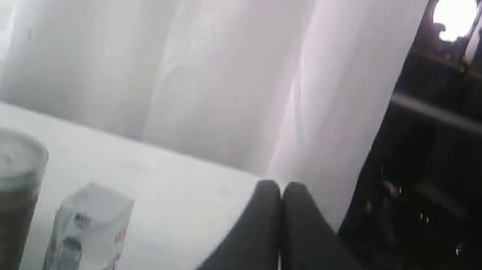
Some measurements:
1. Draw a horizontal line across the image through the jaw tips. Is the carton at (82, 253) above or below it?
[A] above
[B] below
B
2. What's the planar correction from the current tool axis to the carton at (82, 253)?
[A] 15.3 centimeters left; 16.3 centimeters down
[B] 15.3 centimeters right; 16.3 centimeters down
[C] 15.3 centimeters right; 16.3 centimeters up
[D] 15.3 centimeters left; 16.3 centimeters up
A
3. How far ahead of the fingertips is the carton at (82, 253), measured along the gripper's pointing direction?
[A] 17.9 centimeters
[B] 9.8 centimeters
A
